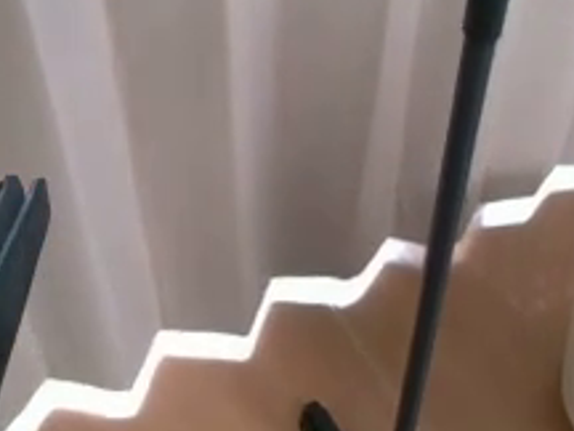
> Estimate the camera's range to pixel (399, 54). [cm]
114.4 cm
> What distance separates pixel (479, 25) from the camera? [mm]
584 mm
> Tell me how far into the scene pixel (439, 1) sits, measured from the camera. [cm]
112.5 cm
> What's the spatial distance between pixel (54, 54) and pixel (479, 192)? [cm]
78.9 cm
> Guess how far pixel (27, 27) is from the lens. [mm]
827 mm
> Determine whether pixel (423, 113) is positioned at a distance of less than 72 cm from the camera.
No
